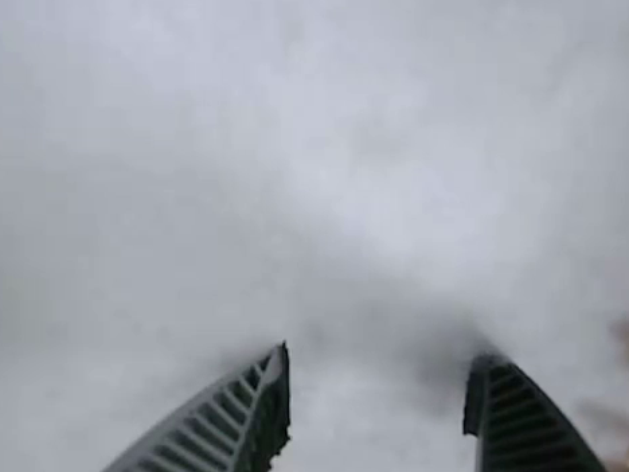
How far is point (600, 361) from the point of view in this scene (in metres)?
0.132

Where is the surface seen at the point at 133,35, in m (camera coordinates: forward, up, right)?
(0.115, 0.037, -0.033)

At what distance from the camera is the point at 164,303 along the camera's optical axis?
131 mm

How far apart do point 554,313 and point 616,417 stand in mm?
31

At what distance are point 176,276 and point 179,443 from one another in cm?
3.9

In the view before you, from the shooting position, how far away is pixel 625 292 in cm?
12.7

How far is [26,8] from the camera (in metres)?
0.114

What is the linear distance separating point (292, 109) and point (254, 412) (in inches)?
2.25

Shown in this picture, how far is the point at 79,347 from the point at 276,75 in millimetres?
73

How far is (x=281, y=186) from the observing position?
12.2 centimetres

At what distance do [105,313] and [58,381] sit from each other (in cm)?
2.1

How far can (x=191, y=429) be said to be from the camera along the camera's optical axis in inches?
4.05

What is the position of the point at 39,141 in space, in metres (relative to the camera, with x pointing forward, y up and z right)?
(0.122, 0.018, -0.054)

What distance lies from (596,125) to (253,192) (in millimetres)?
68

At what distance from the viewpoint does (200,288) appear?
13.0cm

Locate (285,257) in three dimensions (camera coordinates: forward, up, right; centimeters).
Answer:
(12.7, -0.5, -0.6)

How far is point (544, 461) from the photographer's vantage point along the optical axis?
92 millimetres

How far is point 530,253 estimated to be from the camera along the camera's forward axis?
125 mm
